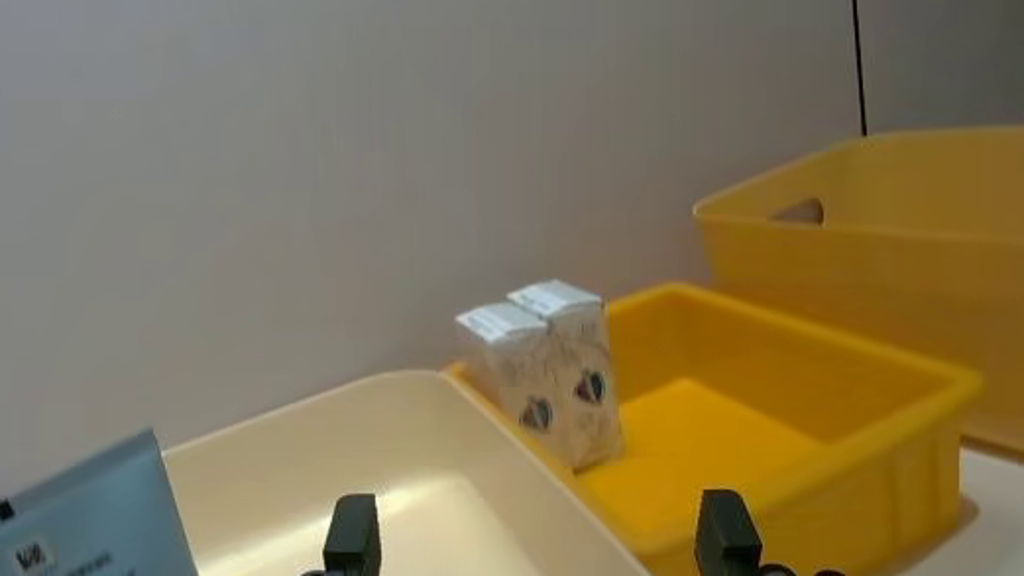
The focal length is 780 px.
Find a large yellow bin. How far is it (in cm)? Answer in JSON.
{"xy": [826, 425], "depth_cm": 41.6}
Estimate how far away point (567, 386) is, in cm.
43.8
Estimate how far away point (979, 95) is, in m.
0.62
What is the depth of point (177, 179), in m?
0.41
